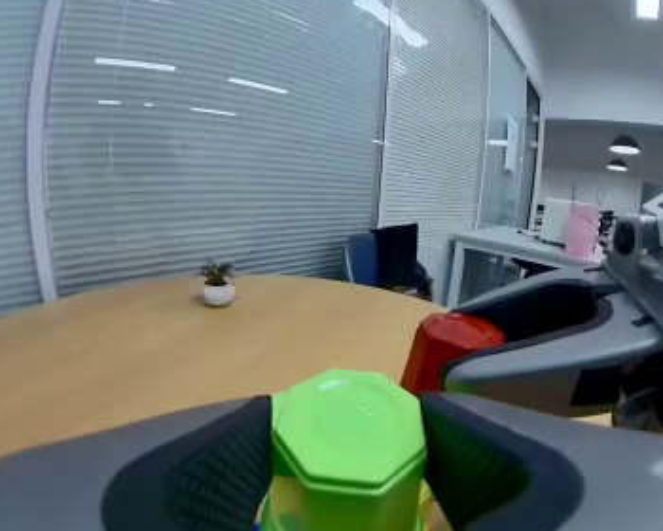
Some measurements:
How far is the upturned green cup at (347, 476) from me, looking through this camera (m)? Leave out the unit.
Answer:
0.066
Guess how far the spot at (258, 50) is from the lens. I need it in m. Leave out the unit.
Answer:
0.691
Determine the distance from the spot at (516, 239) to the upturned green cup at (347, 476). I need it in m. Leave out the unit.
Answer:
1.868
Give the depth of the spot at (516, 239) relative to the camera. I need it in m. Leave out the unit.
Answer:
1.541
